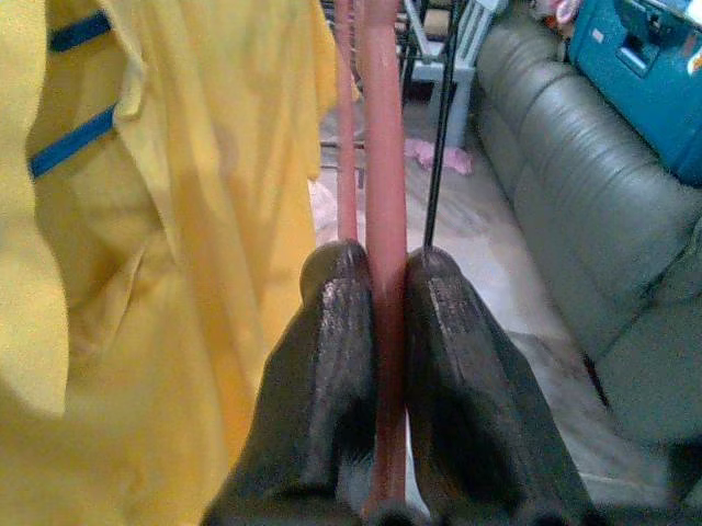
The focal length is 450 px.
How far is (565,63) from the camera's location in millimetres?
1037

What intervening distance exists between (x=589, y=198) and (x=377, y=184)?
79.7cm

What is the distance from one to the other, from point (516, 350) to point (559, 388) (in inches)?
37.59

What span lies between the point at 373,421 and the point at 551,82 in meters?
1.125

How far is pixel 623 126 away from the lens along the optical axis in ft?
2.651

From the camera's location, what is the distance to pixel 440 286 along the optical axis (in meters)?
0.076

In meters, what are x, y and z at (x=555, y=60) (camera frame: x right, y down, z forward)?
(0.485, -0.469, 1.054)

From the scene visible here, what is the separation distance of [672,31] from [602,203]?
0.273 metres

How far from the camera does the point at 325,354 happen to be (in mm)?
63

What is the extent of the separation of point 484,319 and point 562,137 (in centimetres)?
95.2

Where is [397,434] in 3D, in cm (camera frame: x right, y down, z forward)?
(0.8, 3.2, 8.1)

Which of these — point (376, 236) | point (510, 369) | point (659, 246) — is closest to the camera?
point (510, 369)

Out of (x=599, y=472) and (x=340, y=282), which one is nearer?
(x=340, y=282)

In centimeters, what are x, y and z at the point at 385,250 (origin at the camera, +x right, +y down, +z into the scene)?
(0.7, -0.2, 9.1)

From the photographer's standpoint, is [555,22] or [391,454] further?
[555,22]

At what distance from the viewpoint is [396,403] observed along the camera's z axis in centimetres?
8.1

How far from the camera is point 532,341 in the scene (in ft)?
3.185

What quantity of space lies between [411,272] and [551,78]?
3.634 ft

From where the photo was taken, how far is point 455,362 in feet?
0.207

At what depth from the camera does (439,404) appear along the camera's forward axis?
0.063 meters

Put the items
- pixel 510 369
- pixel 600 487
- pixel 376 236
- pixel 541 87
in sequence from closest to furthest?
pixel 510 369, pixel 376 236, pixel 600 487, pixel 541 87

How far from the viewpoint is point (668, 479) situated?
80.7 cm

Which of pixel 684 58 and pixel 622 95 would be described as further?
pixel 622 95
